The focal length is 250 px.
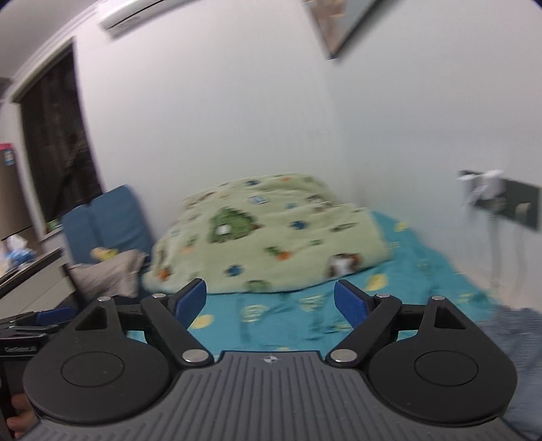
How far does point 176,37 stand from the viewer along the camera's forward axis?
108.8 cm

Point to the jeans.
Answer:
(511, 343)

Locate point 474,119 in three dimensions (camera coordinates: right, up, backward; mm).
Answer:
(405, 205, -354)

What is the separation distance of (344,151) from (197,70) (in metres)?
0.920

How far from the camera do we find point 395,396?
3.9cm

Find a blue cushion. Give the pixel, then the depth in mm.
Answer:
[104, 223], 1246 mm

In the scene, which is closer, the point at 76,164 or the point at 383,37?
the point at 383,37

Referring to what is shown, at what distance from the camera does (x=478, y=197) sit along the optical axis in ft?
1.311

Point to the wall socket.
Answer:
(515, 203)

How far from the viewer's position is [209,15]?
1.061 m

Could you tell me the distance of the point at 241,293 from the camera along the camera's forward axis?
728 mm

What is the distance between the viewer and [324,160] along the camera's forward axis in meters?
1.310

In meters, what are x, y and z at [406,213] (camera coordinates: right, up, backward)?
(0.483, 0.027, -0.818)

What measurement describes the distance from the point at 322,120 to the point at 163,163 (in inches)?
35.09

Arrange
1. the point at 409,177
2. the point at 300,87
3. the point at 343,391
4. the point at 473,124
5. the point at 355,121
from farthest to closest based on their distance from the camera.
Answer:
the point at 300,87, the point at 355,121, the point at 409,177, the point at 473,124, the point at 343,391

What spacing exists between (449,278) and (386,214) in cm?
57.6

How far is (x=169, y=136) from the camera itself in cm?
124.4

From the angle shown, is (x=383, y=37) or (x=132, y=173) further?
(x=132, y=173)

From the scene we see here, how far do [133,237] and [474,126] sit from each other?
152.9 centimetres

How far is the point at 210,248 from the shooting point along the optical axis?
2.722 feet
